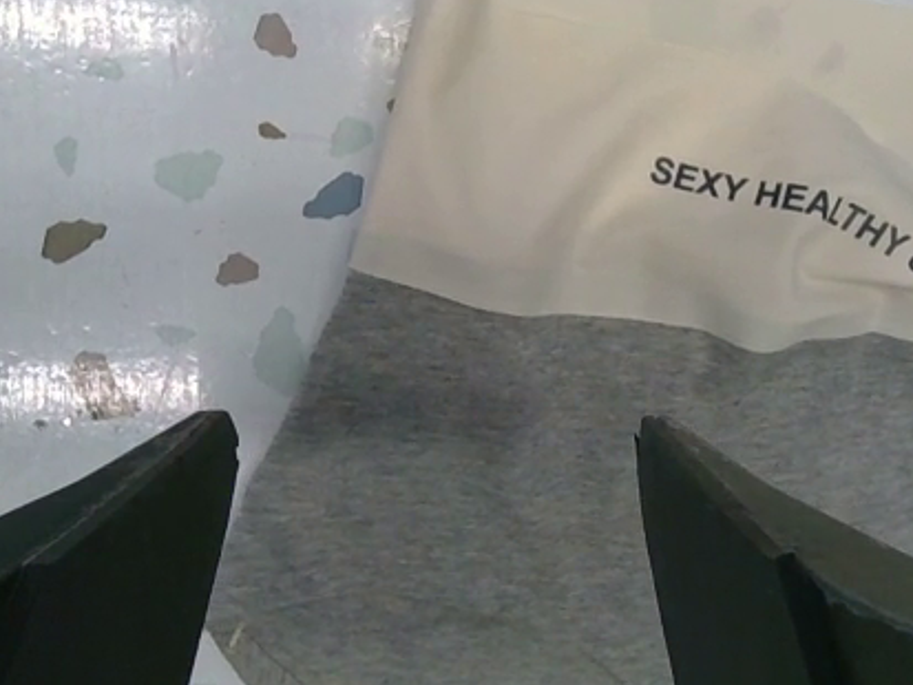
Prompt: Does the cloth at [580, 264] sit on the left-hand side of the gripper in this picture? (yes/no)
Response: no

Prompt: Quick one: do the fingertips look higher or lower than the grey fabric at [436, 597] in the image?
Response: higher

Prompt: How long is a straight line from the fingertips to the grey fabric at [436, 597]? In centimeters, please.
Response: 10

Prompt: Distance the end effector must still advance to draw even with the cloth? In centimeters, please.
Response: 7

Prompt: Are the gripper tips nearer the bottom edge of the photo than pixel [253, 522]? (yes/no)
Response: no

